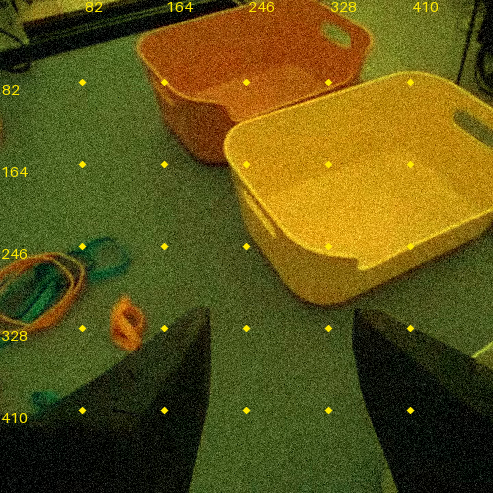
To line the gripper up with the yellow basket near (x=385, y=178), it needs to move 11.6 centimeters right.
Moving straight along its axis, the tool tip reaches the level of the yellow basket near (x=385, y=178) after 30.4 centimeters.
